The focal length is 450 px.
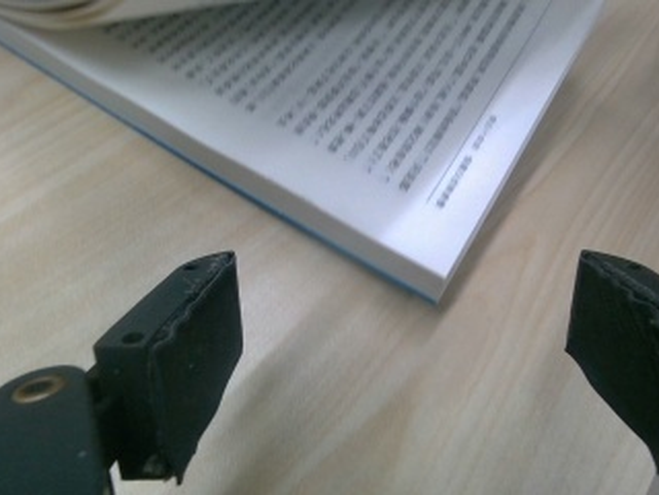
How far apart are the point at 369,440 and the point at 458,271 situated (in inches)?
2.52

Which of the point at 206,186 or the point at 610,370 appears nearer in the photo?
the point at 610,370

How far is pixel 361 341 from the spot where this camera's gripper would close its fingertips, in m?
0.04

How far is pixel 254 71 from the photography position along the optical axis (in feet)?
0.60

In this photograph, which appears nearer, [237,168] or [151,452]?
[151,452]

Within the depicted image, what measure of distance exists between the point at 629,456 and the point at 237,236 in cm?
14.3

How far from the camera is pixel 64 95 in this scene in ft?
0.57

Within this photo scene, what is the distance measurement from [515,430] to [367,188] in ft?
0.30

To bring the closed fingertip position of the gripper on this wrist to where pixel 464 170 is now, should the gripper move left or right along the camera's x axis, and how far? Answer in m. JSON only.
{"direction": "right", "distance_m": 0.031}

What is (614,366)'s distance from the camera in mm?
77

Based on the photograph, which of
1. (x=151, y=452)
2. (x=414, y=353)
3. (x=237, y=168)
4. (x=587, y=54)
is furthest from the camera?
(x=587, y=54)

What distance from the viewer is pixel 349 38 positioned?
194 millimetres

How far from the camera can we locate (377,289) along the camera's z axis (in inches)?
5.89

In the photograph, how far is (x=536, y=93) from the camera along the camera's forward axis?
17.7 centimetres

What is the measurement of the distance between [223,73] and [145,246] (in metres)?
0.08

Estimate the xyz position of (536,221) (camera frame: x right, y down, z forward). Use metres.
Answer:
(0.080, -0.010, 0.167)

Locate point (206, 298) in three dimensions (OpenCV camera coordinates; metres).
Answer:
(-0.022, 0.009, 0.082)

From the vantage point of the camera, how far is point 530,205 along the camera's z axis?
6.69 inches

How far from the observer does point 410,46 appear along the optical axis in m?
0.19

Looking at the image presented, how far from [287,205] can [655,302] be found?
0.374 feet

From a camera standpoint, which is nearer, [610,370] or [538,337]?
[610,370]

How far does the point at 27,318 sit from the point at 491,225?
0.505 feet

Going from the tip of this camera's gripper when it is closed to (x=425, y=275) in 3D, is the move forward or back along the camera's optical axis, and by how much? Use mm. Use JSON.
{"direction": "forward", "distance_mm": 31}

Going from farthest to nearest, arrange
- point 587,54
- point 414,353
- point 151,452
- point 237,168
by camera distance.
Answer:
point 587,54 > point 237,168 > point 414,353 > point 151,452

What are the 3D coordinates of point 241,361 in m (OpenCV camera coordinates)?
(-0.026, 0.034, 0.135)

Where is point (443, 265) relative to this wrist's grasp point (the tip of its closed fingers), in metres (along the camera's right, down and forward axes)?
(0.018, -0.001, 0.029)

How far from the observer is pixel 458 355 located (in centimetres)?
14.0
